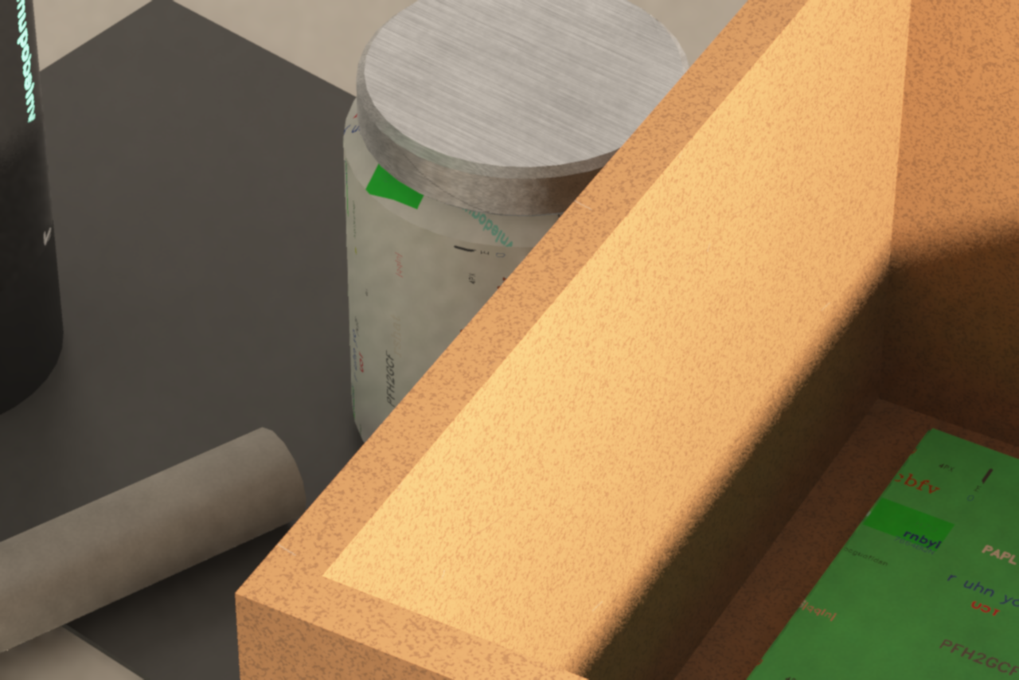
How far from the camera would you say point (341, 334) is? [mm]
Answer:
1063 millimetres
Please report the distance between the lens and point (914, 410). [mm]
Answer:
1035 millimetres
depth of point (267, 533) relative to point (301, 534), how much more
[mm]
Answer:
248 millimetres
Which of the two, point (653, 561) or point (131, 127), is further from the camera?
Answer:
Point (131, 127)
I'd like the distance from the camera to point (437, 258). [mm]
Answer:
953 millimetres
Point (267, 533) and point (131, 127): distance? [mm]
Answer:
177 millimetres
